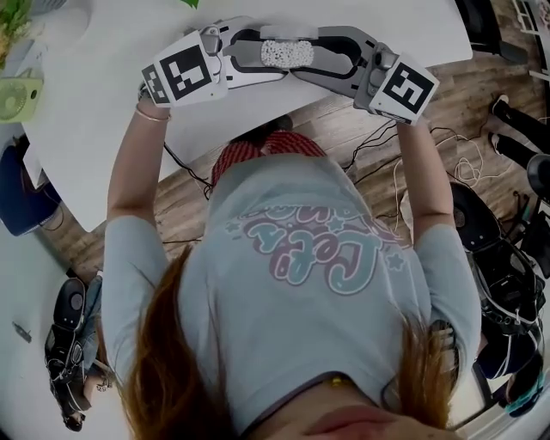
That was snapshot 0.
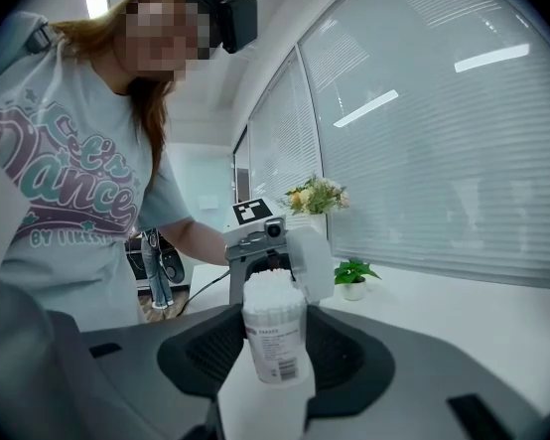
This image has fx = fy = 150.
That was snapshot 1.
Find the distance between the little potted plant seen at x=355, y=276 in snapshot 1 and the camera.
Roughly 30 cm.
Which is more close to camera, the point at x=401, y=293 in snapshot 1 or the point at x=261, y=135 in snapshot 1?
The point at x=401, y=293 in snapshot 1, it seems.
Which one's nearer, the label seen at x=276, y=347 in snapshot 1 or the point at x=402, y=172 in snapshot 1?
The label seen at x=276, y=347 in snapshot 1.
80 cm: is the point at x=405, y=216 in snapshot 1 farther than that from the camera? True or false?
false
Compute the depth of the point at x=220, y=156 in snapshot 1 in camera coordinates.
Approximately 256 cm.
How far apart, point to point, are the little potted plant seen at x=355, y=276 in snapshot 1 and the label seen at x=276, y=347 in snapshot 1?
It's about 29 cm.
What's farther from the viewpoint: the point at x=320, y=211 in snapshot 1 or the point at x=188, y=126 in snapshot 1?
The point at x=188, y=126 in snapshot 1 is farther.
